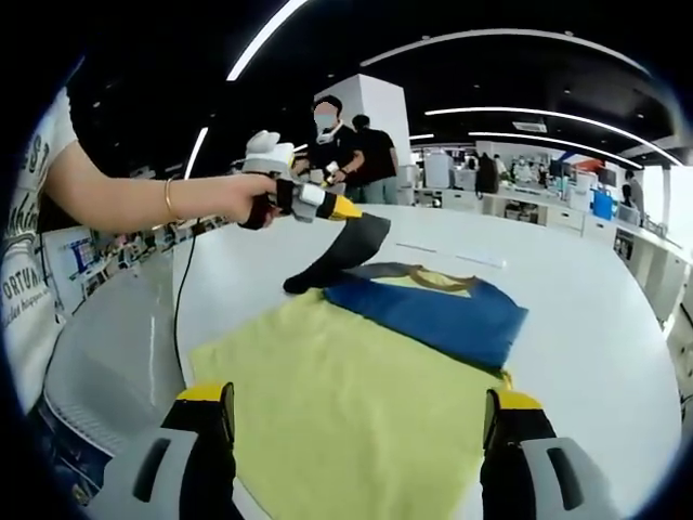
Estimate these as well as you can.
The picture puts the surface at [482, 133] at a depth of 171.7 inches.
The surface at [362, 228] sits deeper in the scene than the surface at [518, 424], by 11.0 inches.
The difference in camera distance, the surface at [482, 189] minus the surface at [420, 406], is 67.8 inches.
The segment joining the surface at [518, 424] and the surface at [354, 337] has a length of 9.4 inches.
From the viewpoint, the surface at [410, 180] is farther than the surface at [354, 337] by approximately 84.0 inches.
The Euclidean distance from the surface at [482, 189] to the surface at [410, 180] measures 33.3 inches.
A straight line from the surface at [420, 406] to the surface at [482, 133] would be 258.5 inches long.
